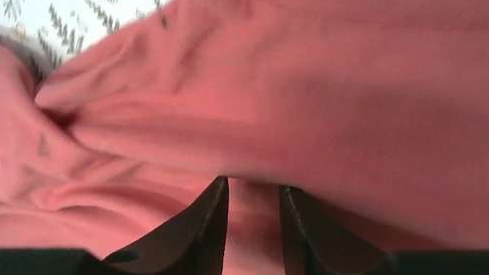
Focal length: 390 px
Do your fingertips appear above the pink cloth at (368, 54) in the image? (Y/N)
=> N
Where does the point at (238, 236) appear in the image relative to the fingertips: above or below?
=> below
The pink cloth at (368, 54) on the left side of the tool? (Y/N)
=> N
